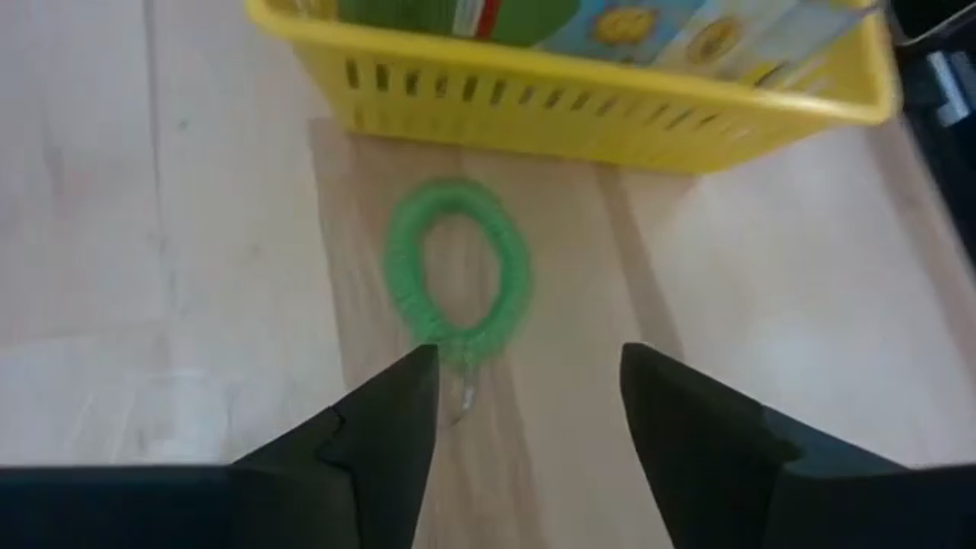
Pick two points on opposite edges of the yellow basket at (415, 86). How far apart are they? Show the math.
Real size ≈ 15.3 cm
Edge pixels: (316, 82), (896, 96)
Size in the image = √((896 − 316)² + (96 − 82)²) = 580 px
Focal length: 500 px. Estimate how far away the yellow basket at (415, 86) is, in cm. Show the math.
Distance from the camera = focal length × real size ÷ size in the image = 500 × 15.3 ÷ 580 = 13.2 cm
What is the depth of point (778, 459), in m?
0.059
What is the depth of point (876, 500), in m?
0.045
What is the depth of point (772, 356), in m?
0.171
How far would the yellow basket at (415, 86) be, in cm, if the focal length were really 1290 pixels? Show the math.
Distance from the camera = focal length × real size ÷ size in the image = 1290 × 15.3 ÷ 580 = 34.0 cm
